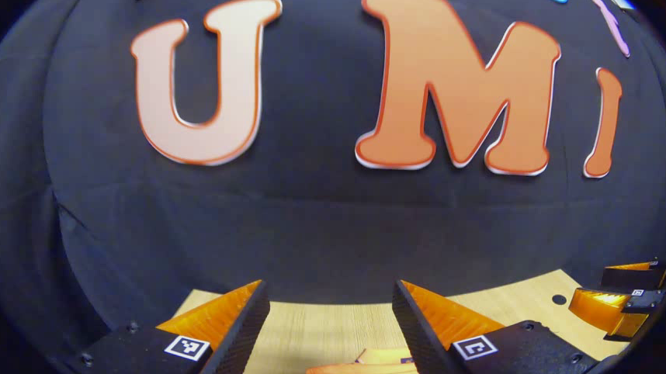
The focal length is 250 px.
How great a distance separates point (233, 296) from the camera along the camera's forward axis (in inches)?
4.62

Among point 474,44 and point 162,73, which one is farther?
point 162,73

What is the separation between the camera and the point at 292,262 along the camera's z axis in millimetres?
502

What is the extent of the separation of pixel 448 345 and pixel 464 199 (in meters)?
0.387

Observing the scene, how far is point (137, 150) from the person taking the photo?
1.380 ft

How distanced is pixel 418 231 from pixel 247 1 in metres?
0.569

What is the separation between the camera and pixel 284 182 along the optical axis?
428mm

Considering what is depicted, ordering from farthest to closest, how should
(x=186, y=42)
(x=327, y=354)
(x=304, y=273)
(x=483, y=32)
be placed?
(x=304, y=273) → (x=327, y=354) → (x=186, y=42) → (x=483, y=32)

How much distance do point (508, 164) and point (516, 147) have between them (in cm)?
3.7

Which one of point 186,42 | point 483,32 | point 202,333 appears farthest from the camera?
point 186,42

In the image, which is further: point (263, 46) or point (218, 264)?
point (218, 264)

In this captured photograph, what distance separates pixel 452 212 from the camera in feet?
1.386

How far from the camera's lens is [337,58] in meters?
0.328

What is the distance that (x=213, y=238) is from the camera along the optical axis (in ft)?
1.612

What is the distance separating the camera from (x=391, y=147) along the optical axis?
0.377 meters

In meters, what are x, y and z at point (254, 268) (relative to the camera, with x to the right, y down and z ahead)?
(-0.178, 0.212, 0.518)

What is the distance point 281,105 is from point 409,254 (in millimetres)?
399

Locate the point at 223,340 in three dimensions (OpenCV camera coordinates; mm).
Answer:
(-44, 71, 76)

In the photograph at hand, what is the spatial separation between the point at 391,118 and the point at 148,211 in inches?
21.89

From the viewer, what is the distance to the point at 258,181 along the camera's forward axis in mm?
432

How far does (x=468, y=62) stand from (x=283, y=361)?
0.676 m

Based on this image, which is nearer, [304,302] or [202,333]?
[202,333]

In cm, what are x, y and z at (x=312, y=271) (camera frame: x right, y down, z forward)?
(-4.4, 21.0, 50.9)
